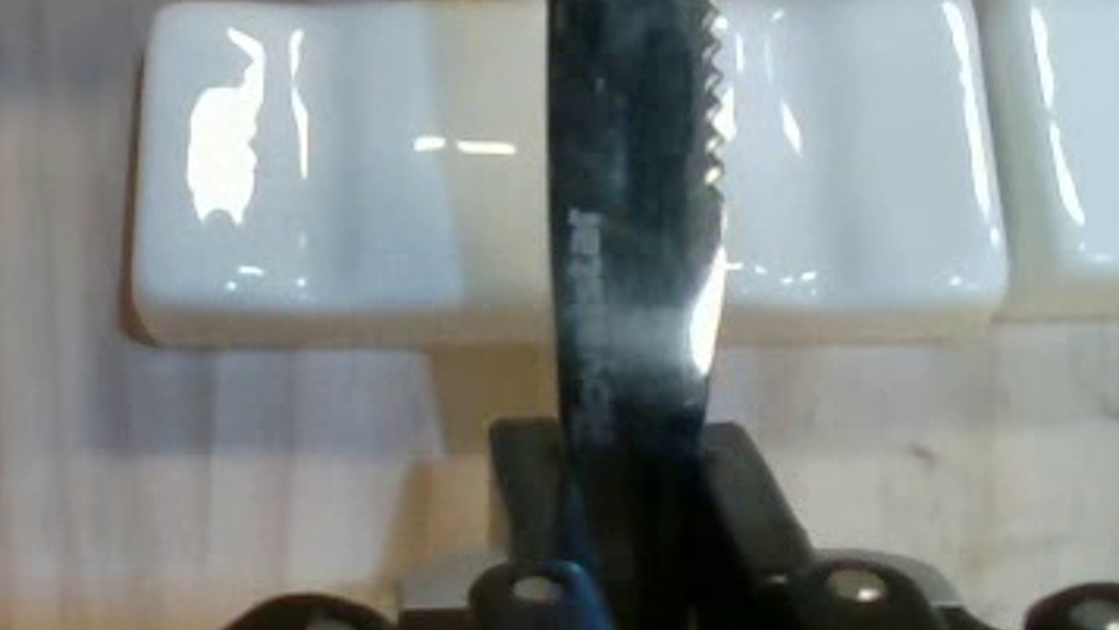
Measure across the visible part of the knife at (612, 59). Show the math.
Actual size ≈ 1.5 cm
Opposite edges: (550, 59), (713, 59)
Size in the image = 713 - 550 = 163 px
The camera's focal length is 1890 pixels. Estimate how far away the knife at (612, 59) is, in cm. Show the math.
Distance = focal length · actual size / size in the image = 1890 · 1.5 / 163 = 17.4 cm
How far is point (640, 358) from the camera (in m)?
0.173
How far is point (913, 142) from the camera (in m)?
0.231
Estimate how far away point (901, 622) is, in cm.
13.1
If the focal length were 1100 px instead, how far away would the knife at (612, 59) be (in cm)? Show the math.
Distance = focal length · actual size / size in the image = 1100 · 1.5 / 163 = 10.1 cm
